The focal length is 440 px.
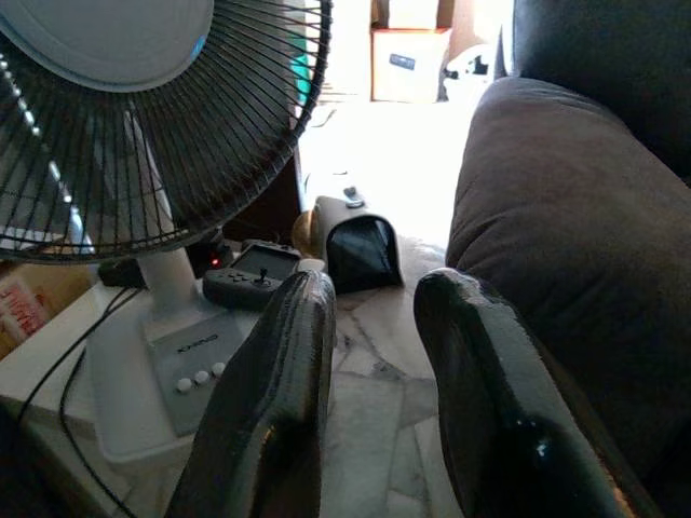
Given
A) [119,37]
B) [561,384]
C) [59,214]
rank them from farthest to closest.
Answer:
[59,214] > [119,37] > [561,384]

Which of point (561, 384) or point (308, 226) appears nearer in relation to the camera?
point (561, 384)

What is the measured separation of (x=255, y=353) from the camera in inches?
2.68

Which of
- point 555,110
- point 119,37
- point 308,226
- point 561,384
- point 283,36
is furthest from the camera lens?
point 308,226

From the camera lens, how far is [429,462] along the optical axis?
775mm

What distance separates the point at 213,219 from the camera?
0.351m

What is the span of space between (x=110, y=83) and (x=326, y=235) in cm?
78.7

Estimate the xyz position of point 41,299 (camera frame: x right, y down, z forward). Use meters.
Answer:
(-0.457, 0.063, 0.630)

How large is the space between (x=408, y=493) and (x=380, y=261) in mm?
565

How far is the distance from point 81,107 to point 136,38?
0.059 meters

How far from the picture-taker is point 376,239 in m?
1.132

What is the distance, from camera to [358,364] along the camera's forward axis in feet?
3.106

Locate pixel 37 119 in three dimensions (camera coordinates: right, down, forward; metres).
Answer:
(-0.180, -0.078, 0.244)

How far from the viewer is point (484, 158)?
448 millimetres

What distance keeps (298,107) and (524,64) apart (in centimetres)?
54.1

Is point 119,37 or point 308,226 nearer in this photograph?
point 119,37

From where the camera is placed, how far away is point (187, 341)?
0.476 metres

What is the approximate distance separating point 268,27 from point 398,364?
0.757 m

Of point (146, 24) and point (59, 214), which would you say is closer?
point (146, 24)

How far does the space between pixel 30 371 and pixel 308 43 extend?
1.718ft

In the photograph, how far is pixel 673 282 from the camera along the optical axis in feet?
0.985

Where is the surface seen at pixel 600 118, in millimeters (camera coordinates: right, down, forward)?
(332, -185, 579)

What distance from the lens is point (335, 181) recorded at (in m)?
1.156
